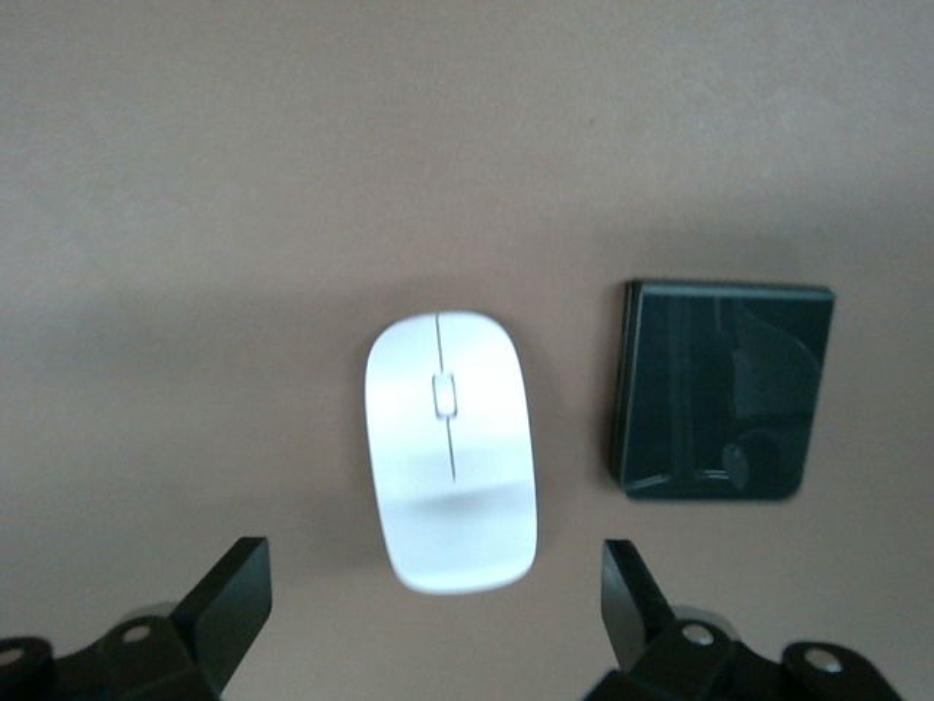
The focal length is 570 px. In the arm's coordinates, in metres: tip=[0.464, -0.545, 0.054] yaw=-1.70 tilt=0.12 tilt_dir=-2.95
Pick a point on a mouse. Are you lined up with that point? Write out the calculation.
Mouse: pixel (448, 434)
Spot straight below the gripper: (438, 504)
Gap right in the image ≈ 0.005 m
Gap up in the image ≈ 0.027 m
Image right, in the arm's axes = (cos(yaw), sin(yaw)) = (cos(-1.70), sin(-1.70)) = (-0.129, -0.992)
Image up, in the arm's axes = (-sin(yaw), cos(yaw)) = (0.992, -0.129)
Move = gap right * image right + gap up * image up = 0.005 * (-0.129, -0.992) + 0.027 * (0.992, -0.129) = (0.026, -0.008) m
Target = tip + move = (0.464, -0.545) + (0.026, -0.008) = (0.490, -0.553) m
Length of the move = sqrt(0.026^2 + (-0.008)^2) = 0.027 m
Lined up (within 0.02 m)? 0.027 >= 0.02, so no
